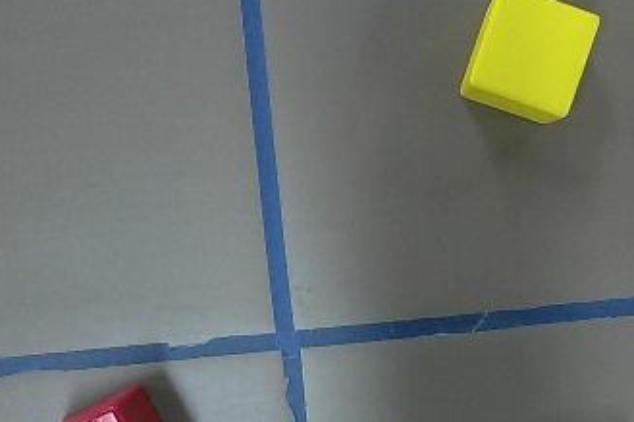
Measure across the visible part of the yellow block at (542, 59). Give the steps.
True span ≈ 5.0 cm
Opposite edges: (479, 38), (581, 73)
Apparent span = √((581 − 479)² + (73 − 38)²) = 108 px
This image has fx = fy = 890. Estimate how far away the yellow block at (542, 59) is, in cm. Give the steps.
Depth = focal length × true span / apparent span = 890 × 5.0 / 108 = 41.2 cm
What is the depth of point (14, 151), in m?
0.460
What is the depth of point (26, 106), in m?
0.458
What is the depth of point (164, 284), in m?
0.470
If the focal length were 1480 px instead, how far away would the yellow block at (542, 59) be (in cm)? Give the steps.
Depth = focal length × true span / apparent span = 1480 × 5.0 / 108 = 68.5 cm
